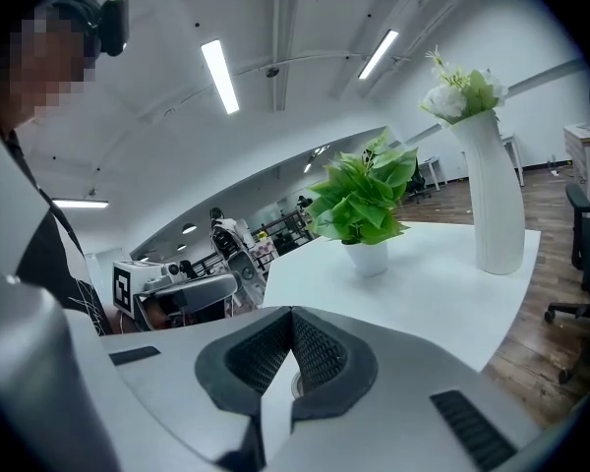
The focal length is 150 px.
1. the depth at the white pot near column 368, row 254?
0.317 m
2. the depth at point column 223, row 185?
3.133 m
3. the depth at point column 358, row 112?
3.117 m
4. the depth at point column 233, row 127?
2.807 m
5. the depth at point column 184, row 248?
4.241 m
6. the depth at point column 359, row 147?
4.177 m
